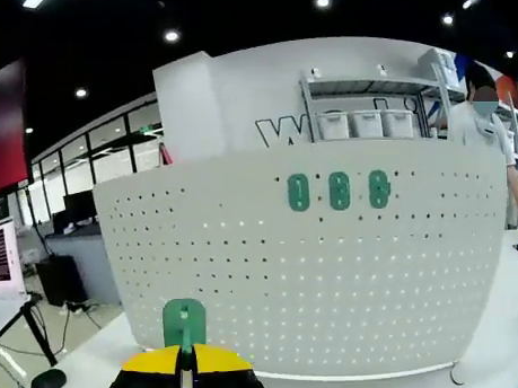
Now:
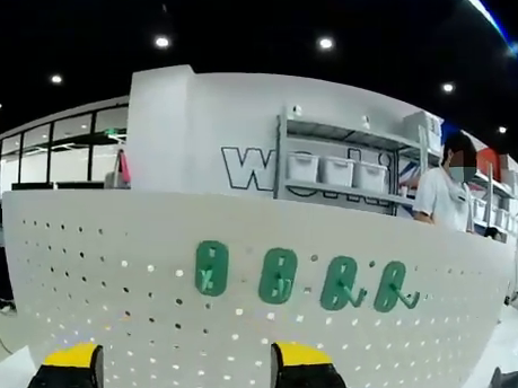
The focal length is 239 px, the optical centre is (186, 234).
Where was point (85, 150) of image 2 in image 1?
[124, 152]
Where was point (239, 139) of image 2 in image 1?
[270, 110]
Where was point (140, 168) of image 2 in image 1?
[184, 156]
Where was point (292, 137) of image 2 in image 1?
[318, 98]
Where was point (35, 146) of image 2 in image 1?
[75, 158]
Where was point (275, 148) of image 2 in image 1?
[305, 112]
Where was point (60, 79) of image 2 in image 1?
[85, 92]
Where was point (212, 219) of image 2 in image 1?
[251, 168]
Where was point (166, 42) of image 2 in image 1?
[175, 35]
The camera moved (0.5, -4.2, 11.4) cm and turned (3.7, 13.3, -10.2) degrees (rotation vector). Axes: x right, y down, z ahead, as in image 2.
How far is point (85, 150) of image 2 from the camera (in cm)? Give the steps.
Match in image 1: (124, 152)
Lens distortion: too large to triangulate
Estimated depth: about 351.0 cm
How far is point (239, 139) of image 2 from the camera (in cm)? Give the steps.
Match in image 1: (270, 110)
Lens distortion: too large to triangulate
Estimated depth: about 240.3 cm
